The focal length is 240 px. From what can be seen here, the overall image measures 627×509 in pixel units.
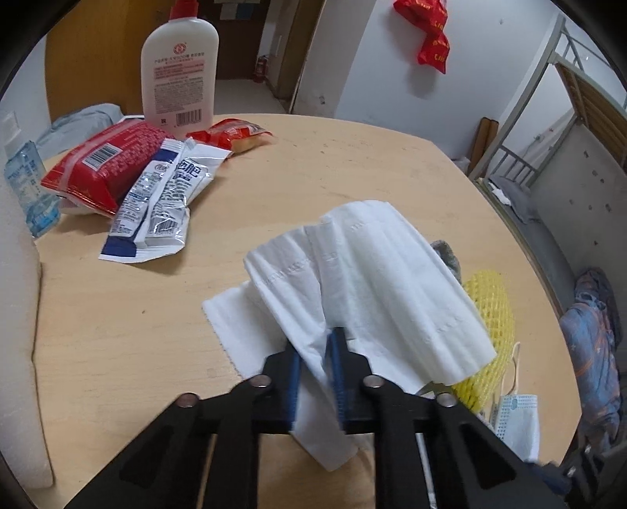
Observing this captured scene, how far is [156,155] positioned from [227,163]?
7.1 centimetres

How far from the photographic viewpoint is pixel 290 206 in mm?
189

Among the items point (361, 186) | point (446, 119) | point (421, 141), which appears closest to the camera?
point (361, 186)

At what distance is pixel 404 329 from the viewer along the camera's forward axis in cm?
10.5

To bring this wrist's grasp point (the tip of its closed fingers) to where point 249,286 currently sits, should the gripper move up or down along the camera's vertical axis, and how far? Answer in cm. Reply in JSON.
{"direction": "up", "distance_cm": 2.7}

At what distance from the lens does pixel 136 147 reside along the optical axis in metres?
0.137

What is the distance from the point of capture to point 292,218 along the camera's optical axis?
0.182 m

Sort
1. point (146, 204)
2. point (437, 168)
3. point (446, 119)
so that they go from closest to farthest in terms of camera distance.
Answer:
1. point (146, 204)
2. point (437, 168)
3. point (446, 119)

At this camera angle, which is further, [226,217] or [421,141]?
[421,141]

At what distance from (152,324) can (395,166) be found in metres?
0.306

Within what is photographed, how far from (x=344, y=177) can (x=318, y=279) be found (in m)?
0.163

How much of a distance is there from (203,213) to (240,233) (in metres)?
0.036

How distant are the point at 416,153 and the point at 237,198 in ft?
0.998

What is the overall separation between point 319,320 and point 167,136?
21.2 centimetres

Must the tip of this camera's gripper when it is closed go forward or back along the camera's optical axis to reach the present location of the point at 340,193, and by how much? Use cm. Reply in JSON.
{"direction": "forward", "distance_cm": 8.3}

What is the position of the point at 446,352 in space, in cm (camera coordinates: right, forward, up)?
(6.4, 10.0, -3.9)

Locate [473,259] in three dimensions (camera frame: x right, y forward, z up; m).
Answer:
(0.171, 0.219, 0.015)

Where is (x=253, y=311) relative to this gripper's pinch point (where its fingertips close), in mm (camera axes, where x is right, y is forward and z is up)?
(-34, 1, 13)

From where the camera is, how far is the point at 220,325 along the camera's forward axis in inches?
4.86

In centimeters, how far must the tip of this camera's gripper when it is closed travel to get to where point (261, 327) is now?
3.0

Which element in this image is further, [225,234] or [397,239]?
[225,234]

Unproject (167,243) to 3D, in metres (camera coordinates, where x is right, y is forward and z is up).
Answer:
(-0.092, 0.129, 0.018)

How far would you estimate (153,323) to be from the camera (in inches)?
4.49

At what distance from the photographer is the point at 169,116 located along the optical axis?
0.177 m

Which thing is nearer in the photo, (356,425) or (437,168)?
(356,425)

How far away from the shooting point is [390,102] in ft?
4.035

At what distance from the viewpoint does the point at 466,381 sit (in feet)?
0.358
